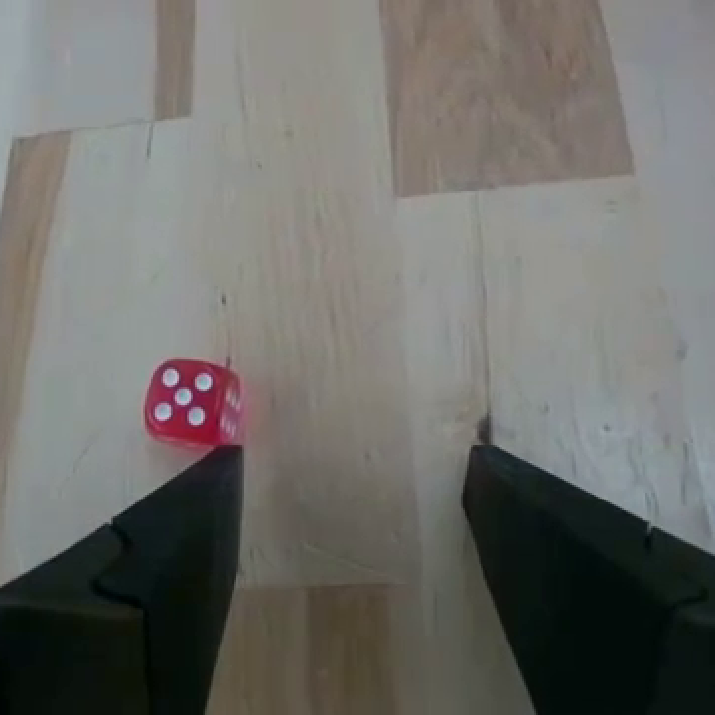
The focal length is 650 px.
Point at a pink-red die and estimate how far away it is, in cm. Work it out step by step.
Pixel: (191, 408)
Opposite edges: (145, 403), (241, 403)
Size in the image = 241 - 145 = 96 px
Real size: about 1.6 cm
Distance = focal length * real size / size in the image = 650 * 1.6 / 96 = 10.8 cm
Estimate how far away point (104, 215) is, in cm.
13.3
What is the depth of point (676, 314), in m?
0.109
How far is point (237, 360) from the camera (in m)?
0.119
